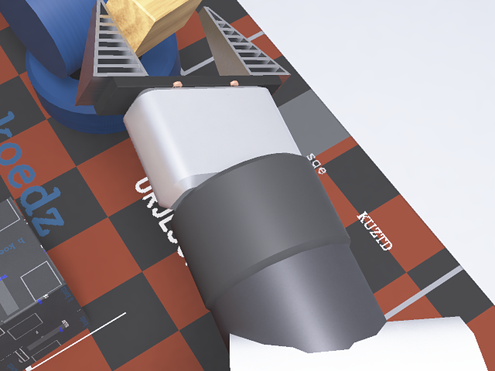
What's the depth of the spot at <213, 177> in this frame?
approx. 333 millimetres
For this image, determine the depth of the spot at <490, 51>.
approx. 1389 millimetres
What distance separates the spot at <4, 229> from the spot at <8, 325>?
approx. 59 millimetres
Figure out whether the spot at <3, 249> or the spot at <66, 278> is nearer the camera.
the spot at <3, 249>
